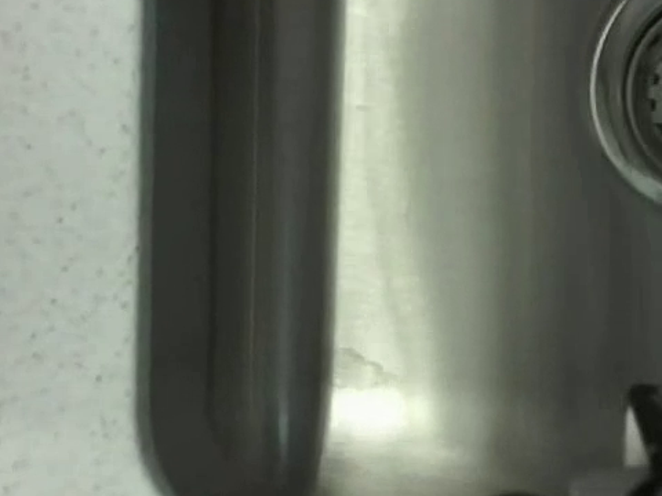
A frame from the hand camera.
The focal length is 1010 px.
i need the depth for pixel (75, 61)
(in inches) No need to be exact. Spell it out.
twelve inches
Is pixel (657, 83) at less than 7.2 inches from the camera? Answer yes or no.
no
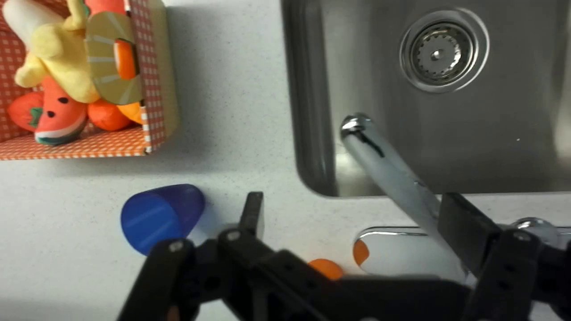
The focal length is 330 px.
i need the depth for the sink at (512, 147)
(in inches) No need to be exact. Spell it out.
eighteen inches
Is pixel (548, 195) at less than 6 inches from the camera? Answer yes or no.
no
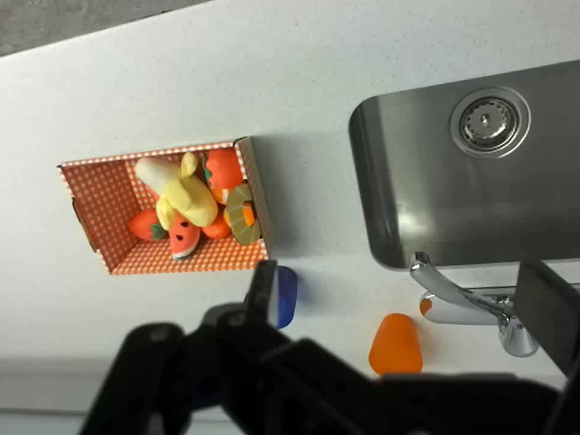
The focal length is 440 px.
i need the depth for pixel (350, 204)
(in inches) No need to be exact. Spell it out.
twenty-five inches
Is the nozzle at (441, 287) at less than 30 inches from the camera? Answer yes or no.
yes
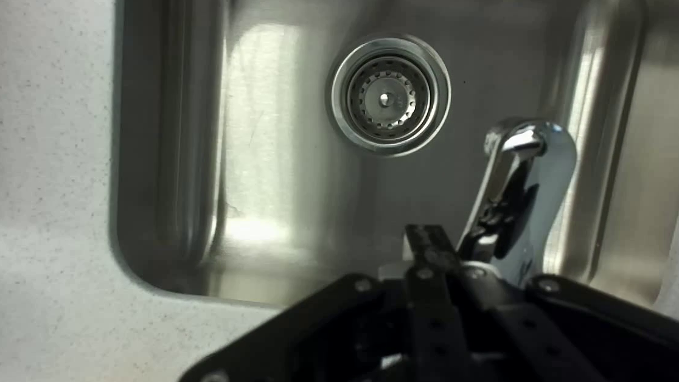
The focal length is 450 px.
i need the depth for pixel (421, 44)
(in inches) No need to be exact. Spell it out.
seventeen inches
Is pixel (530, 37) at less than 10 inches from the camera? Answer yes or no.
no
